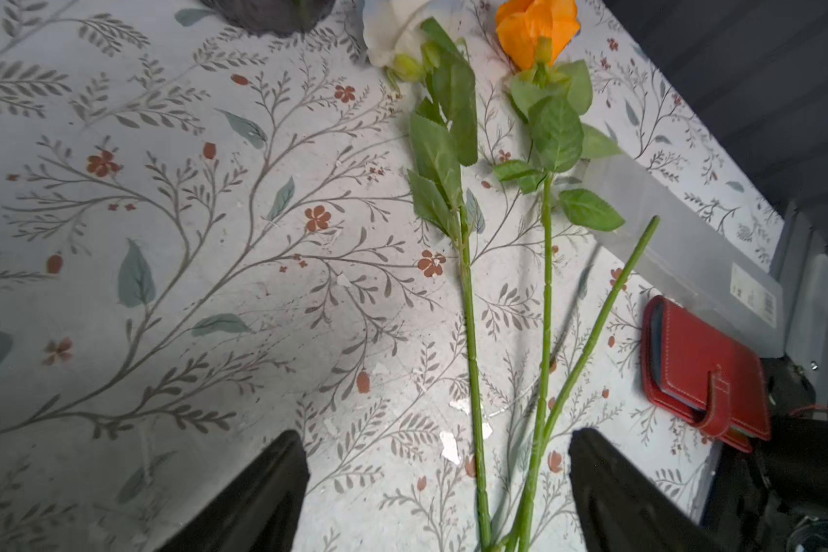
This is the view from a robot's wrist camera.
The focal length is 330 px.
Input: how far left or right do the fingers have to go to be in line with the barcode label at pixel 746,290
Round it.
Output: 10in right.
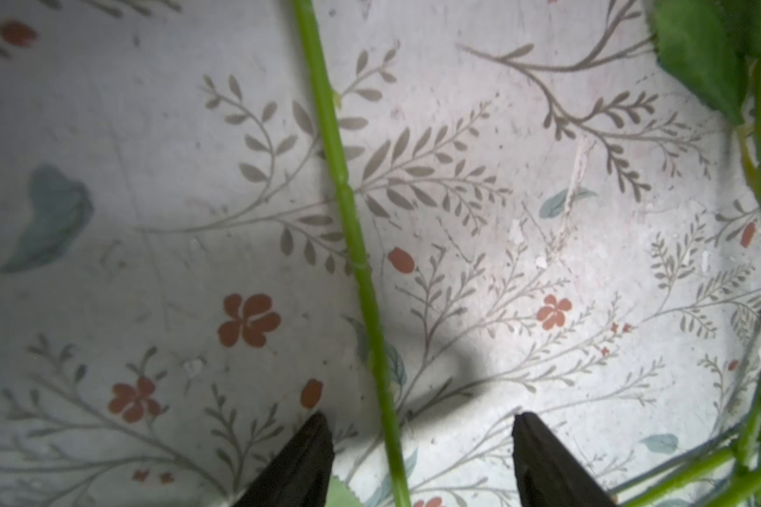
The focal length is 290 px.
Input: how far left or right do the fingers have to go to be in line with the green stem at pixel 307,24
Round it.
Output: 1in left.
